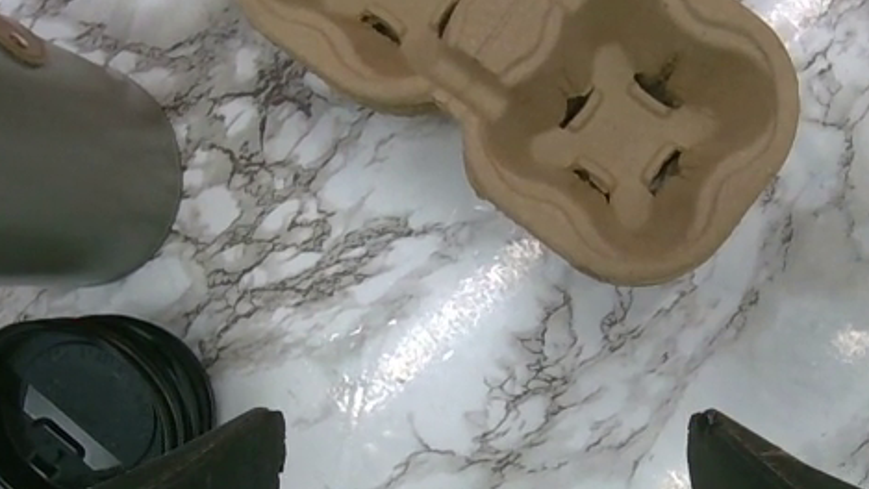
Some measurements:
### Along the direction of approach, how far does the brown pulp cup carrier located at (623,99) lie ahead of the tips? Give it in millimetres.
179 mm

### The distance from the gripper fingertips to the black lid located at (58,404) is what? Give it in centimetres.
24.1 cm

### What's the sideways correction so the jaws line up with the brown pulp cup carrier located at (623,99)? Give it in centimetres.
Right 5.1 cm

